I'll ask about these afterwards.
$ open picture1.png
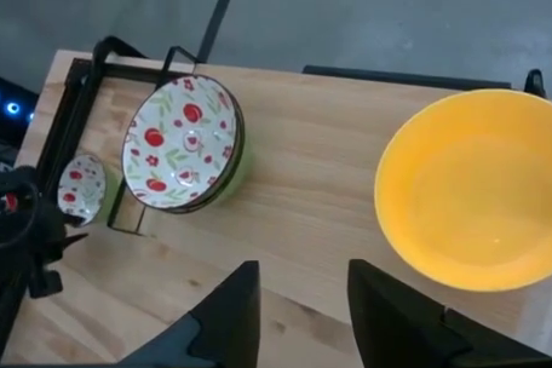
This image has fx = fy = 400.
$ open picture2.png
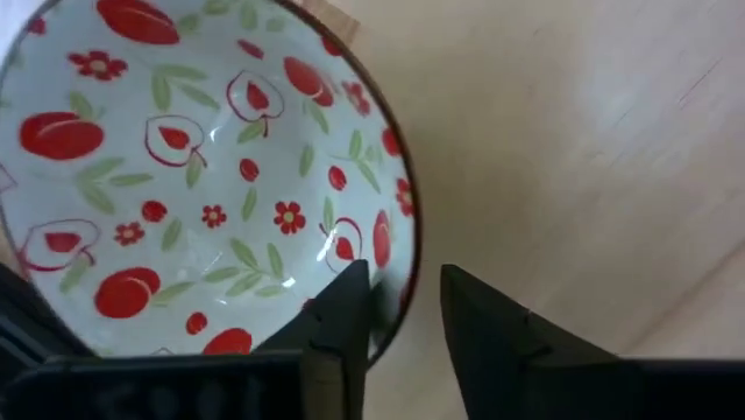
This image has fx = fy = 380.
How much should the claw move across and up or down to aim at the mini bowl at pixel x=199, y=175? 2.8 inches left; 0.9 inches up
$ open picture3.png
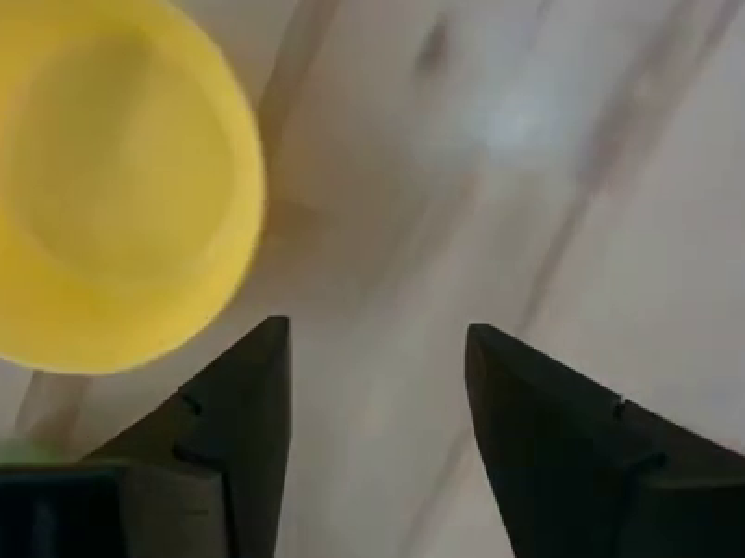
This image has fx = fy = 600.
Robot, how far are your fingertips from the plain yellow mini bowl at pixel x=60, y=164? 6.4 inches
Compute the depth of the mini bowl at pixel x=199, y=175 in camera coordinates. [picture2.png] 5.2 inches
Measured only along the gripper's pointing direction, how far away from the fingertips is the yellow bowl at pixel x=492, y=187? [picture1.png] 6.1 inches
